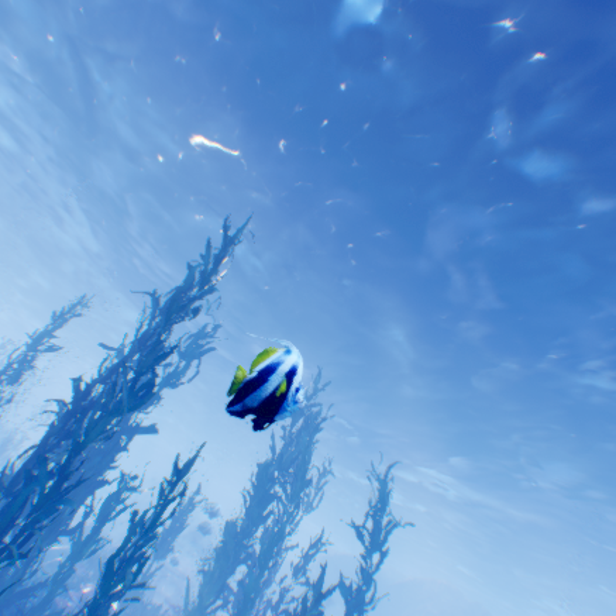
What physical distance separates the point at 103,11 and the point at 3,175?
42.3 ft

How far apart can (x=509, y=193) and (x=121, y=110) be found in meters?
11.1

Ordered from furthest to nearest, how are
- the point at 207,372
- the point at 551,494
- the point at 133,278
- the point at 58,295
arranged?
1. the point at 58,295
2. the point at 207,372
3. the point at 133,278
4. the point at 551,494

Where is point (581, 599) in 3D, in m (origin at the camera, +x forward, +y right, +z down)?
(30.08, 18.88, 20.27)

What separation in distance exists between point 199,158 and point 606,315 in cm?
1187

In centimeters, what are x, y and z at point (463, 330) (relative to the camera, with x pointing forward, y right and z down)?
(1433, 485, 78)

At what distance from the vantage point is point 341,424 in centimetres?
2536

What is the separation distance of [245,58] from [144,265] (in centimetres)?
1281

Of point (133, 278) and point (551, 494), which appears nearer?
point (551, 494)

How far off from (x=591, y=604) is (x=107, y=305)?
1493 inches

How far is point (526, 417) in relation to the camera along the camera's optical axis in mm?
16390

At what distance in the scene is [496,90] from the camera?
8.81m

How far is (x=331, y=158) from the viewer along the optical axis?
11651 mm

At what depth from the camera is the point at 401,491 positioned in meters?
29.8

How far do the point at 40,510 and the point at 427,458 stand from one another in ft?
68.2

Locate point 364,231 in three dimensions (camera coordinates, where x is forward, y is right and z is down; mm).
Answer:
(13046, 1571, -2080)

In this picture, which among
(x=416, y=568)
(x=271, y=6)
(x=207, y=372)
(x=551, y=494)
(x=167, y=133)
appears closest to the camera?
(x=271, y=6)

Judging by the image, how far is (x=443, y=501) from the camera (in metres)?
27.4

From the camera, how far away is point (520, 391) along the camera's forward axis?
15.3 meters

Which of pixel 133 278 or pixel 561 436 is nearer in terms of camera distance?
pixel 561 436

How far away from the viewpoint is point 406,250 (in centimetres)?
1284

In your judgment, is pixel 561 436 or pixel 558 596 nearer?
pixel 561 436

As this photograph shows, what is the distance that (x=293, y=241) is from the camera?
48.6 ft
